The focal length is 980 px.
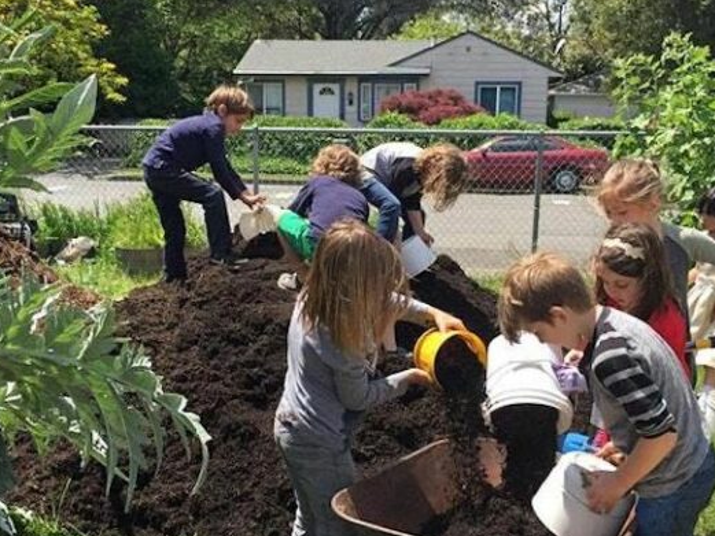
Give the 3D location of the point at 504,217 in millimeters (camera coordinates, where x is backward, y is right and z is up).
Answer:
(-15556, 2331, 803)

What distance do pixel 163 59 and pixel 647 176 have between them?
27839 millimetres

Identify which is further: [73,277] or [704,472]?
[73,277]

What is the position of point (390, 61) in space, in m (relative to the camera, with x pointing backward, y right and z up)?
(-34.34, 1.15, 7.20)

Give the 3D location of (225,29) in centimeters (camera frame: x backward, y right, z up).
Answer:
(-3599, -479, 868)

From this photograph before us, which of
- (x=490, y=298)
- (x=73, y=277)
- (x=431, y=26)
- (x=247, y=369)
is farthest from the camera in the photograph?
(x=431, y=26)

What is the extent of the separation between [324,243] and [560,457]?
1.00 metres

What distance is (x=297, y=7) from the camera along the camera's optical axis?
129 feet

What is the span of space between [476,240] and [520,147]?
28.3 ft

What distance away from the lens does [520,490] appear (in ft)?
10.1

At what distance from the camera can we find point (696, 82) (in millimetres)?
7657

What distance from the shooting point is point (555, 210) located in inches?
677

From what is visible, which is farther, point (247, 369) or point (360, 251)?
point (247, 369)

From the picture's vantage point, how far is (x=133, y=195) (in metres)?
11.9

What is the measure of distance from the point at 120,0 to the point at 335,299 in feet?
91.6

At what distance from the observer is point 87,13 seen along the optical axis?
68.4 ft

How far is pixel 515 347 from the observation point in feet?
9.62

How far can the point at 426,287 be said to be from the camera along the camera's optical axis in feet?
19.3

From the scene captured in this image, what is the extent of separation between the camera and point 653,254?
3.16 meters

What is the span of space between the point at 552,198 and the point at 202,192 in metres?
13.4

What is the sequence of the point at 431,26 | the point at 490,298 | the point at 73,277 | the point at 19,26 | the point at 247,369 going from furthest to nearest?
1. the point at 431,26
2. the point at 73,277
3. the point at 490,298
4. the point at 247,369
5. the point at 19,26

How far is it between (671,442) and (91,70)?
20353 millimetres
